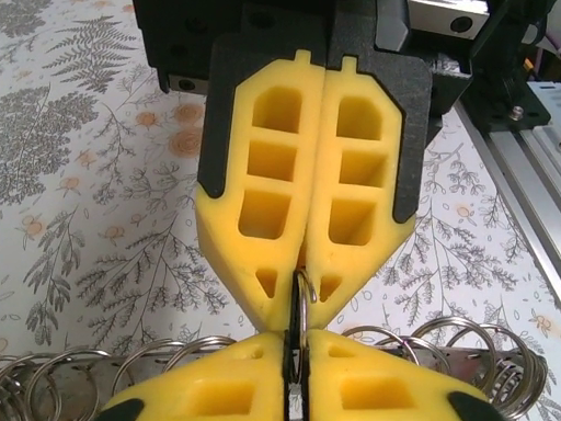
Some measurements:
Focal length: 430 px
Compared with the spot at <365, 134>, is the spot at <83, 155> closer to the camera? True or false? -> false
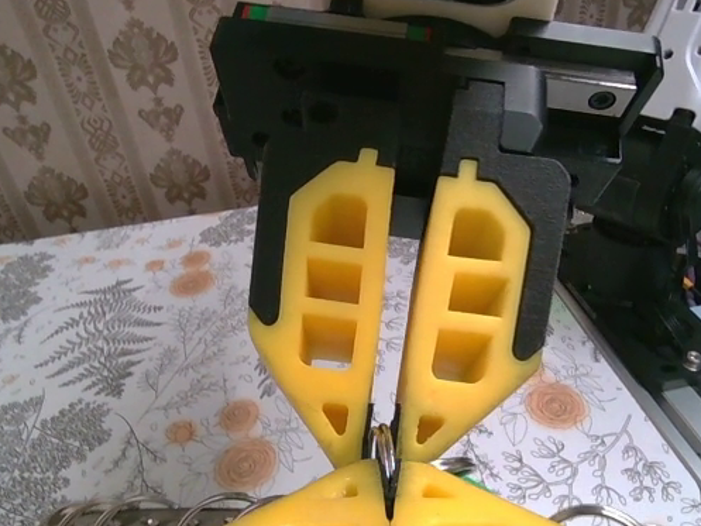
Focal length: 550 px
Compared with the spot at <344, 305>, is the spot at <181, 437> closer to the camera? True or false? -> false
